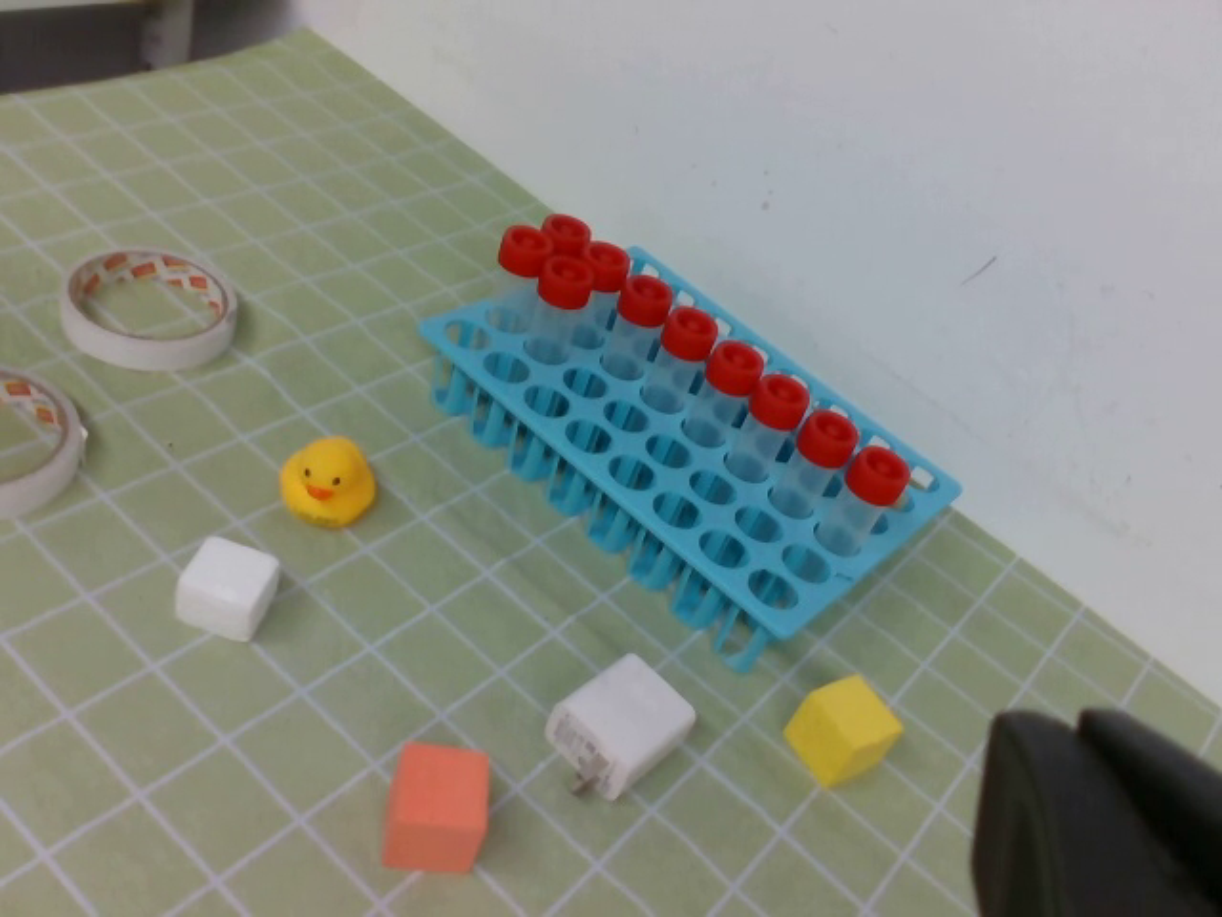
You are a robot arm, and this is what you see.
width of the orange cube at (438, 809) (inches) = 1.5
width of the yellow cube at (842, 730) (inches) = 1.9
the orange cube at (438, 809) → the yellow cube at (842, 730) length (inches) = 7.8
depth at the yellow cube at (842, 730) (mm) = 542
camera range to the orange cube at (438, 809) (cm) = 45.2
